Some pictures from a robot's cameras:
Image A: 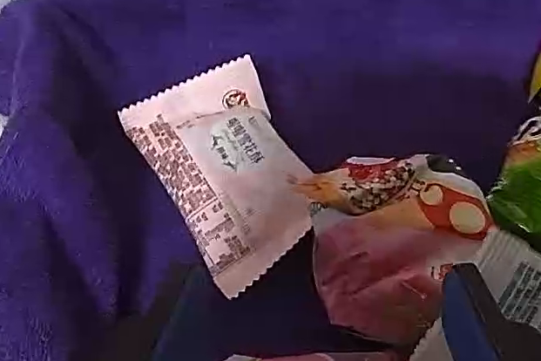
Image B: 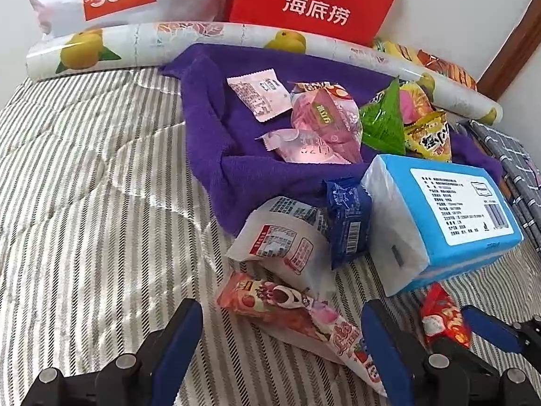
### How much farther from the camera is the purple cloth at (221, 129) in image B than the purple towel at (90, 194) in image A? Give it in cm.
4 cm

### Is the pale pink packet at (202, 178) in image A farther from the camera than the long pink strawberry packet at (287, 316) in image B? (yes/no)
yes

